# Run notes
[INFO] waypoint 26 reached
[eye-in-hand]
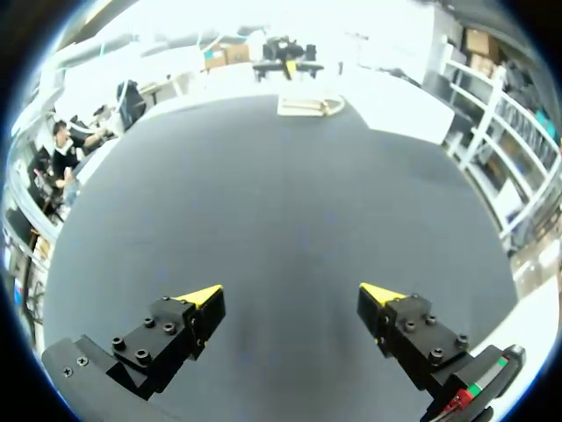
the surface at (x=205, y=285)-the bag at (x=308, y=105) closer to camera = The surface at (x=205, y=285)
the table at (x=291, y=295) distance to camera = 0.207 m
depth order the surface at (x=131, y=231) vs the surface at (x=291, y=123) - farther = The surface at (x=291, y=123)
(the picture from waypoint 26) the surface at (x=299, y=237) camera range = 0.253 m
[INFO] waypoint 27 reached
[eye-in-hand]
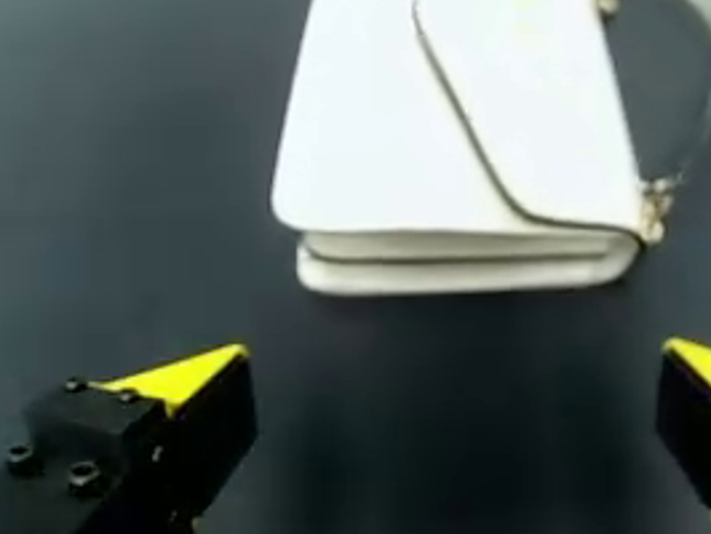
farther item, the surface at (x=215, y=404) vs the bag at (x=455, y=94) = The bag at (x=455, y=94)
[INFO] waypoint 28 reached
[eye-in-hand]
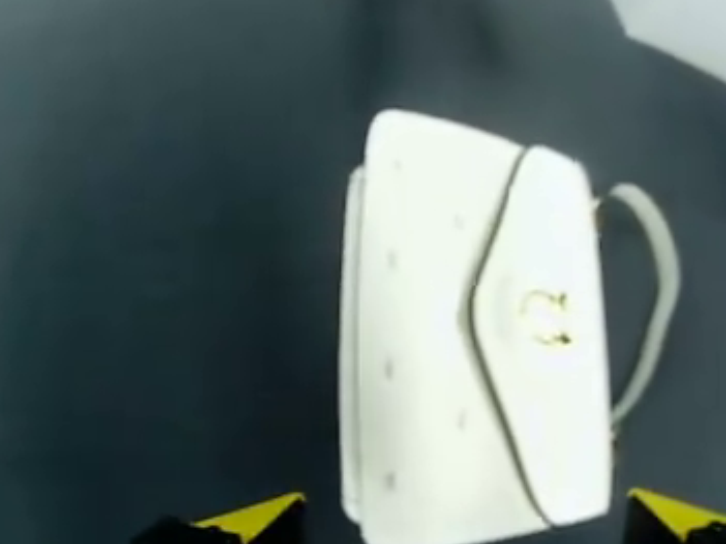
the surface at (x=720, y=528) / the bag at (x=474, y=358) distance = 0.128 m
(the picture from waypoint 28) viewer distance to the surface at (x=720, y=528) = 0.053 m
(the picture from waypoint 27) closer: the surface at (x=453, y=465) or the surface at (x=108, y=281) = The surface at (x=453, y=465)
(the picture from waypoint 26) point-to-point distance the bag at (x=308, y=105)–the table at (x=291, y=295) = 0.538 m
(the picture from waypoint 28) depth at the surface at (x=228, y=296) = 0.233 m
